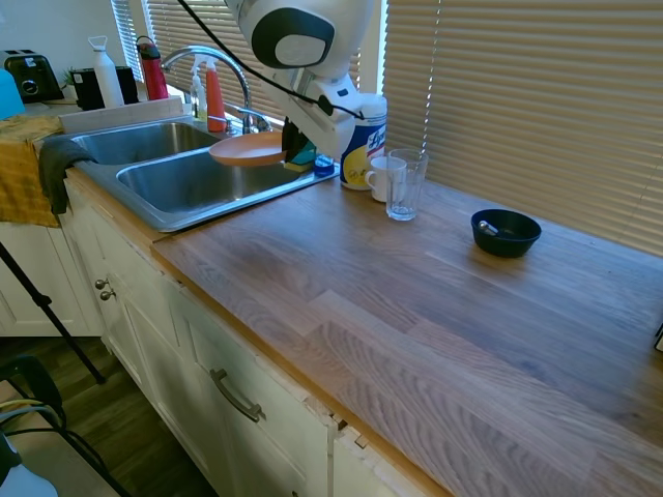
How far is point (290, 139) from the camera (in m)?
0.746
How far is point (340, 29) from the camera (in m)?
0.541
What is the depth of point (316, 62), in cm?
55.3
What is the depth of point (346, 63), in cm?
60.1
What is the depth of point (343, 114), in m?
0.617
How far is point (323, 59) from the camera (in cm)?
55.4
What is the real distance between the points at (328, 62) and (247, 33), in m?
0.122
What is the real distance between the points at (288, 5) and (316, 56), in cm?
7.1
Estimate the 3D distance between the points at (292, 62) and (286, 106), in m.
0.168
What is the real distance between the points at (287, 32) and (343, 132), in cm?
18.3
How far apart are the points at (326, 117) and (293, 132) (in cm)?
11.5
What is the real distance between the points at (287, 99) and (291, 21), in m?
0.204
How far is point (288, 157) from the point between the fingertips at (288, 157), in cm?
2.0
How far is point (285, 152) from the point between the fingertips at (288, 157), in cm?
2.1
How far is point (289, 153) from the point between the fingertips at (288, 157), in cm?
2.7
